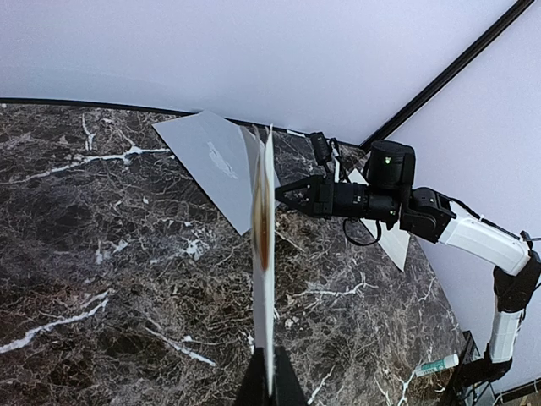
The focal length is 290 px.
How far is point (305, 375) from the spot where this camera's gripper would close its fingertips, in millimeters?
296

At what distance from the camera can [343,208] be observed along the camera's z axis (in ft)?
1.44

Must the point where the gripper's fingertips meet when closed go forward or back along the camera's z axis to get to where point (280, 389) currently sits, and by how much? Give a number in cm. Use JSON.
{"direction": "back", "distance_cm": 2.7}

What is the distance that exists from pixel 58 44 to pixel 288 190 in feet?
1.36

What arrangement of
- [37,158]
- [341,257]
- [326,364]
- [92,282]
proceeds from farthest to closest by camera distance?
[341,257]
[326,364]
[37,158]
[92,282]

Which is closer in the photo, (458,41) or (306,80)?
(306,80)

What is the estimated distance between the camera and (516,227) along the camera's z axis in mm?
616

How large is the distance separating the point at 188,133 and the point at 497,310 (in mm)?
641

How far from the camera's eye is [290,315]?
375mm

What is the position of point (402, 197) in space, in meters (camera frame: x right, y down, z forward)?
(0.211, -0.010, 0.405)

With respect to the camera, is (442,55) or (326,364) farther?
(442,55)

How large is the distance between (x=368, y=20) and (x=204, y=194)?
0.46 metres

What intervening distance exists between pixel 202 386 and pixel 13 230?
0.25 meters

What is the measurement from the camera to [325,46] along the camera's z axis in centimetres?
50.2

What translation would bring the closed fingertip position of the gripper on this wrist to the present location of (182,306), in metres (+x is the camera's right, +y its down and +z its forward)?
(-0.091, 0.058, 0.204)

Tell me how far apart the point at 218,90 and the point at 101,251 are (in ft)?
1.16

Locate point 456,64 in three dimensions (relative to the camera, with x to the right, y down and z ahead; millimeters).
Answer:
(605, -437, 698)

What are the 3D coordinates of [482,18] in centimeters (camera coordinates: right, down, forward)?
(62.9, -53.3, 54.4)

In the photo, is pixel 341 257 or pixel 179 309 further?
pixel 341 257

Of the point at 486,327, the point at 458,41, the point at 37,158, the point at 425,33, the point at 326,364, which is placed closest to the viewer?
the point at 37,158

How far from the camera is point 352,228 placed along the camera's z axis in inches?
23.37

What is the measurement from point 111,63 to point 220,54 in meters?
0.18

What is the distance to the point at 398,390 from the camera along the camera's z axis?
0.40 m

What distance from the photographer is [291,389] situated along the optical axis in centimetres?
6.5

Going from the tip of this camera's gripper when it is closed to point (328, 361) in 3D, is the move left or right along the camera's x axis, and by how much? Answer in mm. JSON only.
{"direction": "right", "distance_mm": 90}

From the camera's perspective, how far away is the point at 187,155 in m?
0.43

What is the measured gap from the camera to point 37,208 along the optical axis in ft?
0.82
